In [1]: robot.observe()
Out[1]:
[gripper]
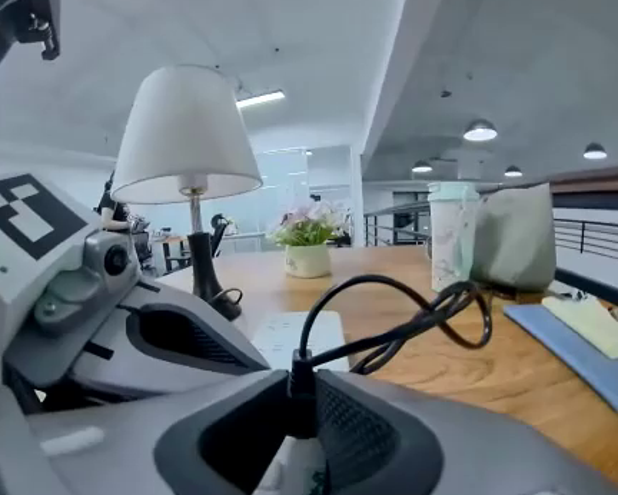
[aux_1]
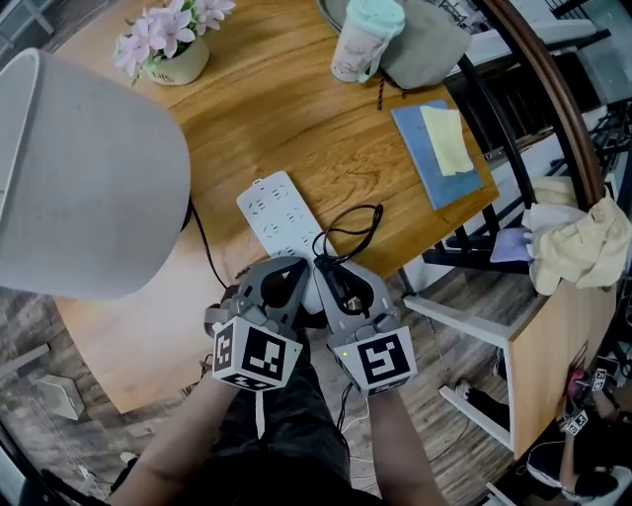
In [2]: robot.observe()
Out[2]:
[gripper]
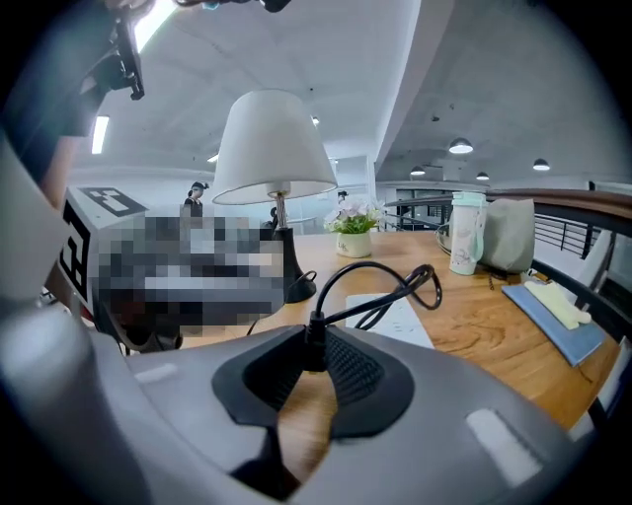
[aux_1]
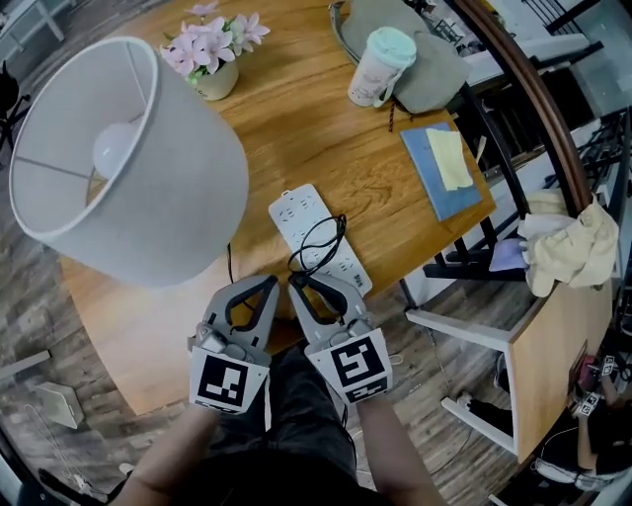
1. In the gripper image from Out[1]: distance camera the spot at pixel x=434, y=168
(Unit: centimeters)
492.1 cm.
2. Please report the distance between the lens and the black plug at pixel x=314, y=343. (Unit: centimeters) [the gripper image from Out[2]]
10.2 cm from the camera.
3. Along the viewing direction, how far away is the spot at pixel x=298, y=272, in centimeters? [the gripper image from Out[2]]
I'd say 28.5 cm.
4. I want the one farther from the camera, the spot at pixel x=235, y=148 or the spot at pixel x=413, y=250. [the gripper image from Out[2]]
The spot at pixel x=413, y=250 is further away.
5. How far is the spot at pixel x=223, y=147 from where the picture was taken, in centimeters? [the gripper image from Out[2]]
It's roughly 16.8 cm from the lens.
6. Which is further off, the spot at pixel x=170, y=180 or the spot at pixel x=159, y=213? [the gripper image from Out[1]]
The spot at pixel x=159, y=213 is further.
